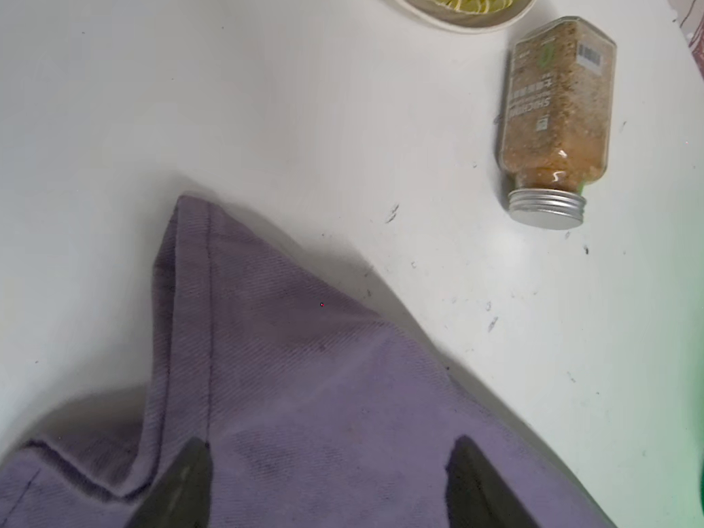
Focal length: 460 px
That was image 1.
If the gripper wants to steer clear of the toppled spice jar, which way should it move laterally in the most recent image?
Left
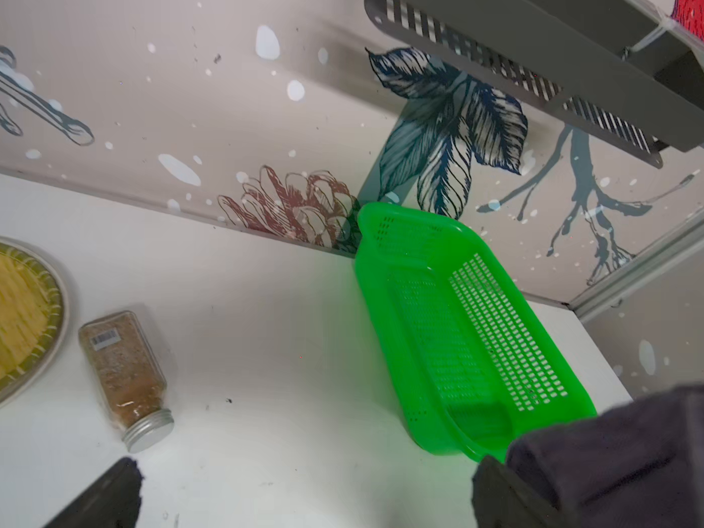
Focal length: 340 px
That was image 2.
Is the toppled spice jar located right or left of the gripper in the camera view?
Left
